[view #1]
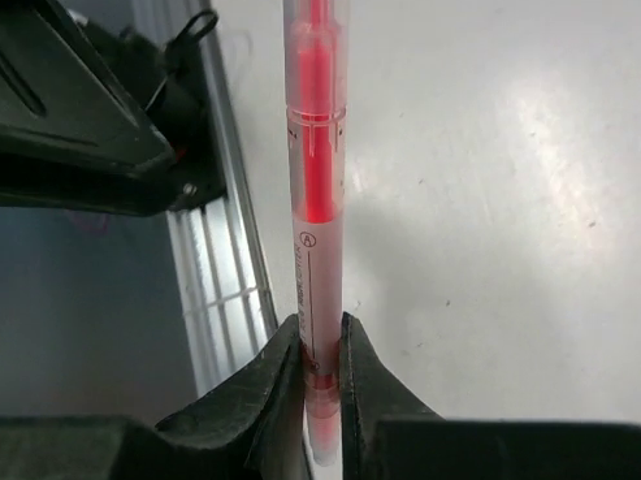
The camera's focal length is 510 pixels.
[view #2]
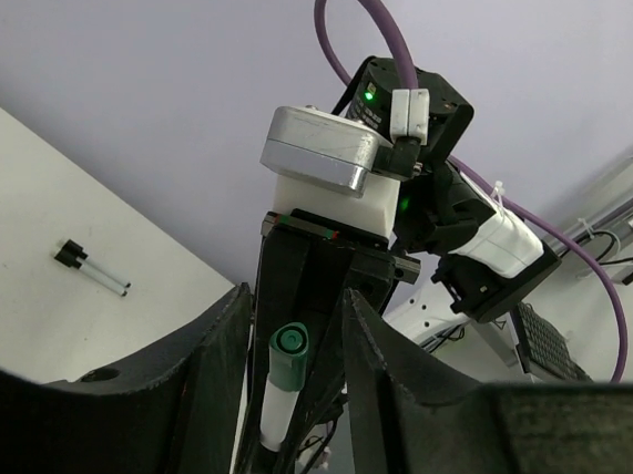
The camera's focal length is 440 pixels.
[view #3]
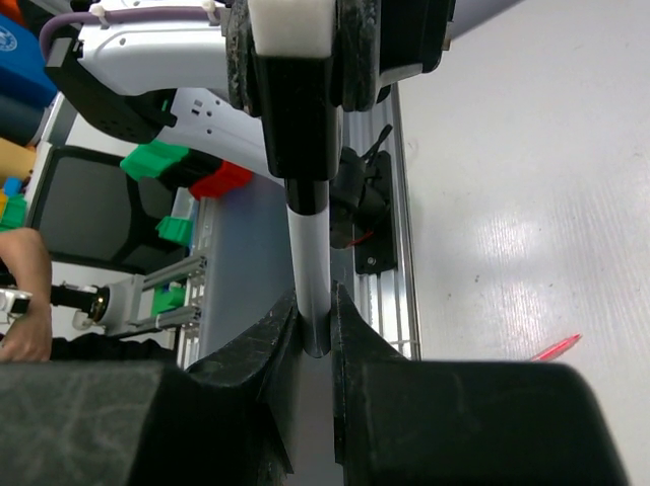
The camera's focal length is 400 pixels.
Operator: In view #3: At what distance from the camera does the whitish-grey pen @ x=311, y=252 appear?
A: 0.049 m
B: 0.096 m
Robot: B
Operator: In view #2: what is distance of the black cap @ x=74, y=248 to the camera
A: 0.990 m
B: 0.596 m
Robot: B
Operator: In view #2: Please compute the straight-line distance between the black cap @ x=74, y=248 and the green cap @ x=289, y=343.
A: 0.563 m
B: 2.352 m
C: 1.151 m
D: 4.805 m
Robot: A
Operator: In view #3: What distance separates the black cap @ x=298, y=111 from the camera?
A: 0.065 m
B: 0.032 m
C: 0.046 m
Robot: A
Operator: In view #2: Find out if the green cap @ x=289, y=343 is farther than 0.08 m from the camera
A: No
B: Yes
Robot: B
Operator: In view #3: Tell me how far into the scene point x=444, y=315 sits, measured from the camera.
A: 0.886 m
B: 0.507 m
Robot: B
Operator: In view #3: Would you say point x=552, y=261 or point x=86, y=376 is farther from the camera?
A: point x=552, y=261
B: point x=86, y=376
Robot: A
